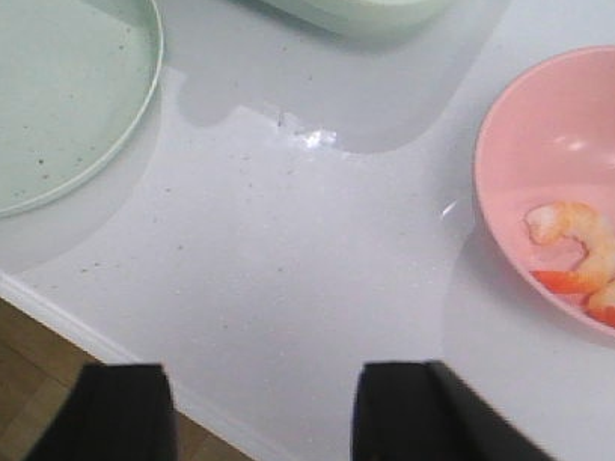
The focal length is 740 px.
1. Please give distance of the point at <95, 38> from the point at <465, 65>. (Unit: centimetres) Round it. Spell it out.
Twenty centimetres
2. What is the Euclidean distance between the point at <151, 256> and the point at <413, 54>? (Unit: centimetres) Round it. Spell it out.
Eighteen centimetres
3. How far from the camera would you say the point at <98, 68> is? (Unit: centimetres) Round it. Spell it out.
Thirty-eight centimetres
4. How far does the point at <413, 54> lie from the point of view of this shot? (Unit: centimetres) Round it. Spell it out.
Forty centimetres
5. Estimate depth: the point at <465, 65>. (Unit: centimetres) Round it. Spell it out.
Forty centimetres
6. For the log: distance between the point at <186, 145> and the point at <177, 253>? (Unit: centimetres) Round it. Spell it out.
Six centimetres
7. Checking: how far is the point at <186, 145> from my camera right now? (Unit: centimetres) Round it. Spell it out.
Thirty-seven centimetres
